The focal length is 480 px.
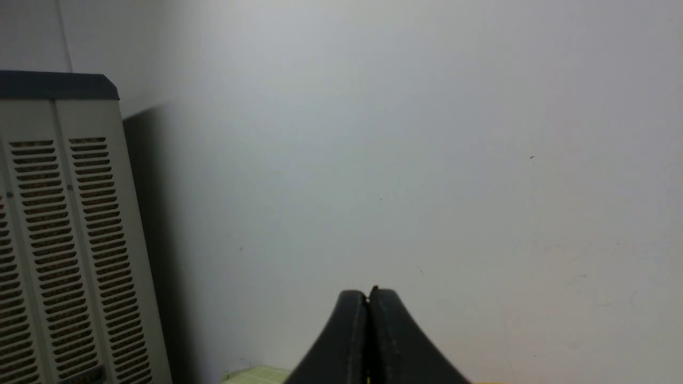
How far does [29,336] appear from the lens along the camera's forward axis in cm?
86.6

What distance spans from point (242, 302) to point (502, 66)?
70.7 cm

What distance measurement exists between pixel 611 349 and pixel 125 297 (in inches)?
35.64

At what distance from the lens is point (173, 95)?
1.002 metres

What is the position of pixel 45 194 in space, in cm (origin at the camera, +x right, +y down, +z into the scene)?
(-56.9, -1.2, 90.4)

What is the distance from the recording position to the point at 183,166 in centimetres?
103.8

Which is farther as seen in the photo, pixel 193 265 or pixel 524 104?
pixel 193 265

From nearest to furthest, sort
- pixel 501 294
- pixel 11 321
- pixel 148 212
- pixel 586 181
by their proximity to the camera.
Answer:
pixel 586 181 → pixel 501 294 → pixel 11 321 → pixel 148 212

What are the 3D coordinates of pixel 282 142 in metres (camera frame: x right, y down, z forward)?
(-0.121, -0.103, 0.846)

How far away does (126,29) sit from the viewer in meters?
1.048

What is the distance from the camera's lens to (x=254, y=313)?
1.012 m

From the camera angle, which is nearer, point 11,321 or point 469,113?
point 469,113

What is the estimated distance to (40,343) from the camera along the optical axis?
34.71 inches

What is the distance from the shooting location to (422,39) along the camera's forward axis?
0.648m

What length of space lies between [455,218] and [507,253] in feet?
0.271

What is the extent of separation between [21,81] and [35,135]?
98mm

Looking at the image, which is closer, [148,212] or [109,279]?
[109,279]

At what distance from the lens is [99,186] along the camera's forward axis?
3.260 ft

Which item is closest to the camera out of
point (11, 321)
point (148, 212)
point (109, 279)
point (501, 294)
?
point (501, 294)

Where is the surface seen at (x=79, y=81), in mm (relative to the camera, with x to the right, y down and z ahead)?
(-559, -246, 999)

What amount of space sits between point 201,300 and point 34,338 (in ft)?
1.091

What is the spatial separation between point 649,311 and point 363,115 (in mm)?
449

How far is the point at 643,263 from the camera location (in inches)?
21.90
